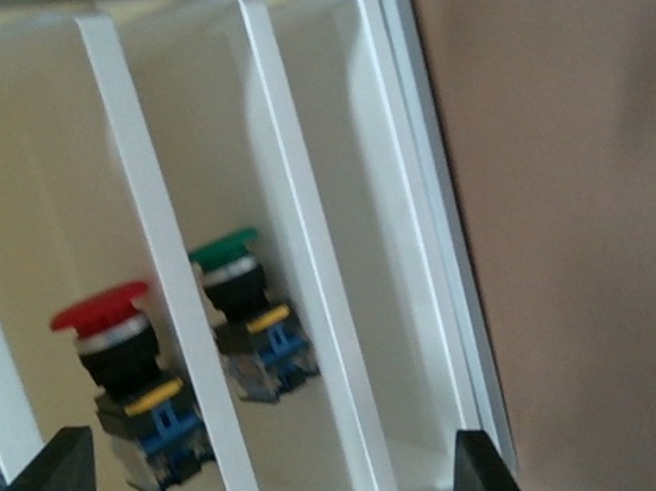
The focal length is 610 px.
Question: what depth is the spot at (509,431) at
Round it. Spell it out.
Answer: thirty-three centimetres

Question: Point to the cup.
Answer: not found

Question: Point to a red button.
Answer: (119,362)

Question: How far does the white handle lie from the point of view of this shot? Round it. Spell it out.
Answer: no white handle in this image

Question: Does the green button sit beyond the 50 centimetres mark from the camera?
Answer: no

